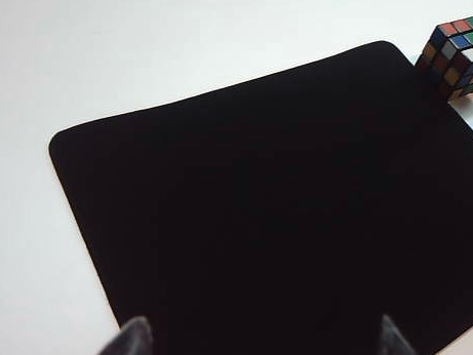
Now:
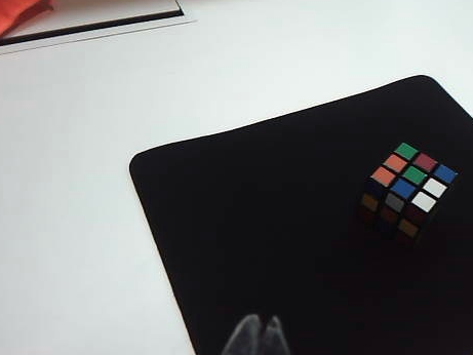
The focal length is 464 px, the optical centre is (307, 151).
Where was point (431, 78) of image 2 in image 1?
[391, 43]
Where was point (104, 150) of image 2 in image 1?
[17, 127]
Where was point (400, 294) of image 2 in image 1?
[362, 287]
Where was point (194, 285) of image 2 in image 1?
[132, 288]
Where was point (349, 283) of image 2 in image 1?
[308, 277]
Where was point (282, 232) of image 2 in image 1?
[233, 222]
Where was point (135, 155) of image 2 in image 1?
[57, 133]
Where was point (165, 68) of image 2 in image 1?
[91, 26]
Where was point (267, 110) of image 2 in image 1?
[213, 79]
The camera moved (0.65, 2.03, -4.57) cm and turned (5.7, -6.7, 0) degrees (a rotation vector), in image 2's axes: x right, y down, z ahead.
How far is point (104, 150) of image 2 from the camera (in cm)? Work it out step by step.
In image 1: (17, 127)
Lens distortion: small
Without the rotation = (17, 127) rotated by (-5.7, 6.7, 0) degrees = (88, 173)
Parallax in y = 173 - 150 = 23 px
Pixels from centre = 173 - 151 = 22 px
Depth = (focal length · move down - pixels from centre · move ahead) / parallax = (464 · 2.03 - 22 · (-4.57)) / 23 = (941.92 - (-100.54)) / 23 = 1042.46 / 23 = 45.3 cm
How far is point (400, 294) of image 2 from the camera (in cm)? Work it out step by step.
In image 1: (362, 287)
Lens distortion: small
Without the rotation = (362, 287) rotated by (-5.7, 6.7, 0) degrees = (421, 342)
Parallax in y = 342 - 294 = 48 px
Pixels from centre = 342 - 151 = 191 px
Depth = (focal length · move down - pixels from centre · move ahead) / parallax = (464 · 2.03 - 191 · (-4.57)) / 48 = (941.92 - (-872.87)) / 48 = 1814.79 / 48 = 37.8 cm
